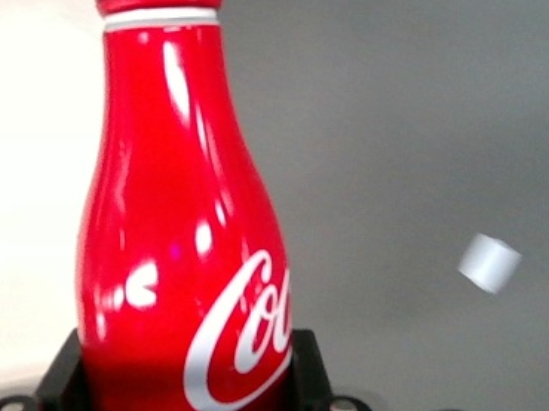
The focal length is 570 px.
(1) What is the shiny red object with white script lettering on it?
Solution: It is a Coca-Cola bottle.
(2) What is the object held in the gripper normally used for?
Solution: It is normally used for holding a drink.
(3) Is the spot at (169, 43) nearer than 20 centimetres to the camera or not? Write 1 for yes and 0 for no.
Solution: 1
(4) Does the small white scrap at (490, 263) fall at a range of less than 81 centimetres from the camera? Write 1 for yes and 0 for no.
Solution: 1
(5) What depth would a depth sensor at the camera report for the coke bottle at (178, 251) (cm)? No need to be exact. Say it as you would aloud.
Solution: eleven centimetres
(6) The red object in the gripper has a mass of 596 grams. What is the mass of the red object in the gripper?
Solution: 596 grams
(7) which is nearer, the spot at (101, 316) or the spot at (66, 184)
Solution: the spot at (101, 316)
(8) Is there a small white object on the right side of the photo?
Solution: Yes, there is a small white object on the right side.
